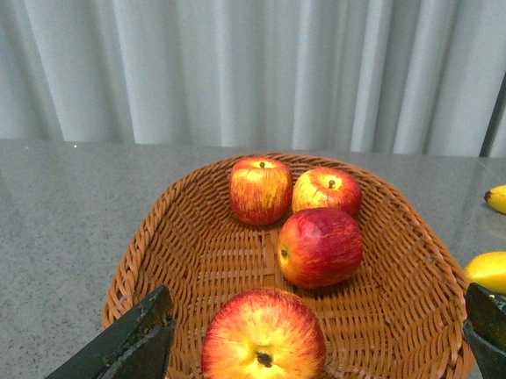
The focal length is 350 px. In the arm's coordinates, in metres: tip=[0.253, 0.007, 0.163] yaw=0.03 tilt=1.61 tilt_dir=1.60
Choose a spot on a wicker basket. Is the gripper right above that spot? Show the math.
Wicker basket: pixel (401, 360)
Spot straight below the gripper: below the image
Gap right in the image ≈ 0.079 m
Gap up in the image ≈ 0.084 m
Image right, in the arm's axes = (cos(yaw), sin(yaw)) = (cos(0.03), sin(0.03)) = (1.000, 0.030)
Image up, in the arm's axes = (-sin(yaw), cos(yaw)) = (-0.030, 1.000)
Move = gap right × image right + gap up × image up = 0.079 × (1.000, 0.030) + 0.084 × (-0.030, 1.000) = (0.076, 0.086) m
New position = tip + move = (0.253, 0.007) + (0.076, 0.086) = (0.329, 0.093) m
Distance to move = √(0.076² + 0.086²) = 0.115 m
Lined up (within 0.02 m)? 0.115 ≥ 0.02, so no
